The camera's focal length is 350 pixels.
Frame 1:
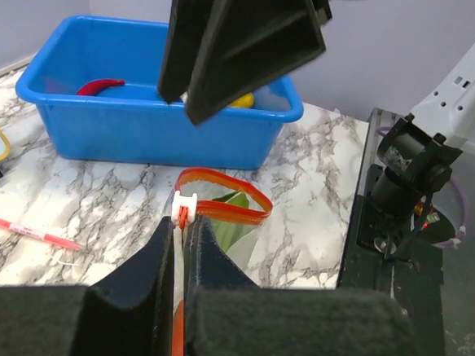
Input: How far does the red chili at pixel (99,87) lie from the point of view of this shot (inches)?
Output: 26.0 inches, roughly.
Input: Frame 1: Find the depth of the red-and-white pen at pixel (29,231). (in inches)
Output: Around 16.1 inches.
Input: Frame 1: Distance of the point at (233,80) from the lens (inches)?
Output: The camera is 7.3 inches from the point at (233,80).
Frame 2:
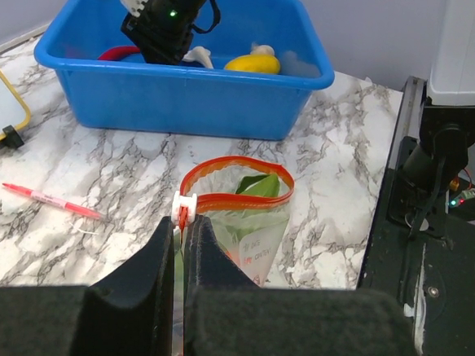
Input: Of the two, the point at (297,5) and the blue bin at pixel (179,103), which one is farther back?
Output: the point at (297,5)
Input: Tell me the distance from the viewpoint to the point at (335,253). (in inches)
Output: Estimated at 17.1 inches.
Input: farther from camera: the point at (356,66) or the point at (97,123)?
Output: The point at (356,66) is the farther one.
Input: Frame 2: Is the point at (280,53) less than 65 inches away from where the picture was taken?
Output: Yep.
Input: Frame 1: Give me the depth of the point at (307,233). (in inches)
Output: The depth is 19.9 inches.
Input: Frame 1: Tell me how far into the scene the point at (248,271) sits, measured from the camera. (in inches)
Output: I'd estimate 17.3 inches.
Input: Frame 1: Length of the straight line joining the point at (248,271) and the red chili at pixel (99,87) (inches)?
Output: Estimated: 18.2 inches.
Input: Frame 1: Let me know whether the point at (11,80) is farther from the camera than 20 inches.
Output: Yep.
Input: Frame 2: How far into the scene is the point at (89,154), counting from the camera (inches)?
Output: Approximately 18.9 inches.
